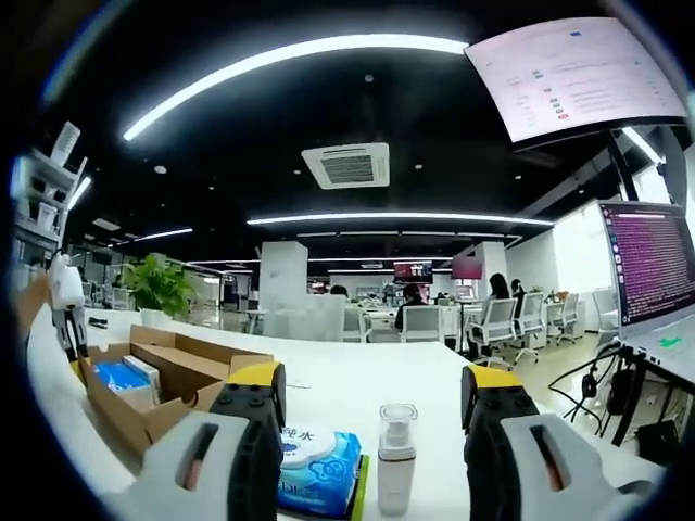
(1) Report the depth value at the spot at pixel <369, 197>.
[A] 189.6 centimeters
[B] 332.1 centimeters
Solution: B
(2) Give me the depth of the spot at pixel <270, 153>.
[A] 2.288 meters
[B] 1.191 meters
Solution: A
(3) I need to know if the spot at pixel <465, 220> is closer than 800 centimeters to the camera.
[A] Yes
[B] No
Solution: A
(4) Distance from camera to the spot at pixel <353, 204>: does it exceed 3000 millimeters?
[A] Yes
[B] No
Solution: A
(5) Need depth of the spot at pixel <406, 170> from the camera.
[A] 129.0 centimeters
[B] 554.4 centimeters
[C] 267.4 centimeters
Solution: C
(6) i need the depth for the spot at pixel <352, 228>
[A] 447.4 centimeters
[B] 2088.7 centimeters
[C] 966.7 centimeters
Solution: A
